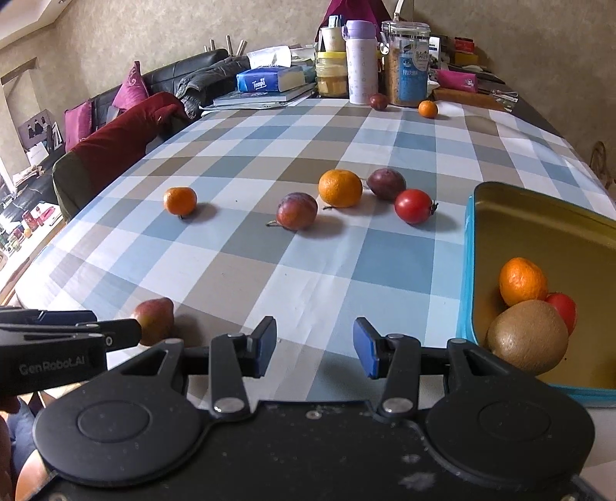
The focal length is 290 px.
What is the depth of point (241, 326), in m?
0.206
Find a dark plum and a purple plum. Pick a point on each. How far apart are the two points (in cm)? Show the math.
Dark plum: pixel (386, 184), depth ~ 27.9 cm
Purple plum: pixel (297, 211), depth ~ 25.5 cm
Gap across the image ~ 9.4 cm
Depth gap = 27.9 - 25.5 = 2.4 cm
Total distance = sqrt(gap across the image**2 + depth gap**2) = sqrt(9.4**2 + 2.4**2) = 9.7 cm
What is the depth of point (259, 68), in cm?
64.2
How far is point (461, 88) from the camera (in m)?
0.610
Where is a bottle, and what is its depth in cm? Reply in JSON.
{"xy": [361, 62], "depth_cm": 49.1}
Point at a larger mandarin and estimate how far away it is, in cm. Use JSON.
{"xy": [340, 188], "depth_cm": 27.0}
